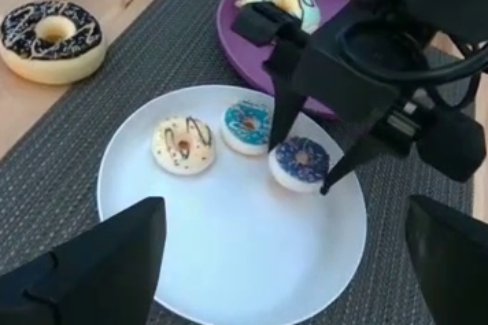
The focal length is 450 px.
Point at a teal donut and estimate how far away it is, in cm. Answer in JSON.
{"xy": [248, 125], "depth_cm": 36.1}
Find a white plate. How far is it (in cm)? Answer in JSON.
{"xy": [218, 233], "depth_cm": 31.6}
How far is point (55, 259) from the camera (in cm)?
7.2
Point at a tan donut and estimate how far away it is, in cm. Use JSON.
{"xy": [183, 146], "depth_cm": 33.4}
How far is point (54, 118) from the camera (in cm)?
34.1
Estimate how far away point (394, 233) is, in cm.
36.2
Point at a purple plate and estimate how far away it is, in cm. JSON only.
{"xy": [248, 58], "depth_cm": 42.7}
